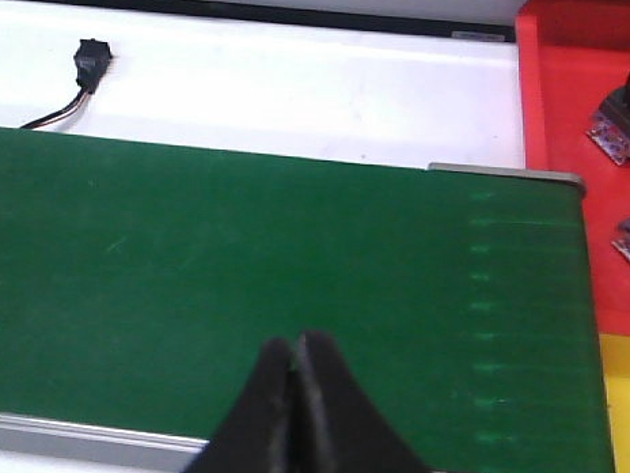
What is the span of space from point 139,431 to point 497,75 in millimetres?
337

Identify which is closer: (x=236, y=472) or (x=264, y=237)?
(x=236, y=472)

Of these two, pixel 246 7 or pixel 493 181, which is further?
pixel 246 7

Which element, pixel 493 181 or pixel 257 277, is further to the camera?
pixel 493 181

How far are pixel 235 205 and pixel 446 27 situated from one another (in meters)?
0.252

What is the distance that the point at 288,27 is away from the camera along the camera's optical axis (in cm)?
49.3

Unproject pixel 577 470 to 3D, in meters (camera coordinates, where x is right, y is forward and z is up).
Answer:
(0.102, 0.271, -0.091)

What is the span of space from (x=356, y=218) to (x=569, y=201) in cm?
10.5

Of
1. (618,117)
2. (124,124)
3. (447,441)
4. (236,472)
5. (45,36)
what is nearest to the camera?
(236,472)

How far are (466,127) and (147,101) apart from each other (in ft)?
0.717

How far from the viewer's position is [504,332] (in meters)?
0.301

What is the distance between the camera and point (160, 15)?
1.640 feet

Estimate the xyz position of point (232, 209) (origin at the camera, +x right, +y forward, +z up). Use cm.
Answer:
(-4.1, 33.0, 1.3)

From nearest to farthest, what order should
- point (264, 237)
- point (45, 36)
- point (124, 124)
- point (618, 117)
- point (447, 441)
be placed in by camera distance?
1. point (447, 441)
2. point (264, 237)
3. point (618, 117)
4. point (124, 124)
5. point (45, 36)

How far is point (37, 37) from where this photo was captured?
1.598 ft

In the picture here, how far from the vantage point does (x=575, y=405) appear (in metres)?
0.285

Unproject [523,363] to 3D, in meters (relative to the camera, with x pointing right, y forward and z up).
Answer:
(0.089, 0.294, -0.054)

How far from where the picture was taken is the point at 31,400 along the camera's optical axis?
28.1 cm

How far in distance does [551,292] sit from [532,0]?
0.231 m

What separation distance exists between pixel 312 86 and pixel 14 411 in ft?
0.937

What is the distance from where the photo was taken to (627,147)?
41.2cm

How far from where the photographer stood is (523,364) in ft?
0.963

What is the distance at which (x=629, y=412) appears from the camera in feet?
1.150
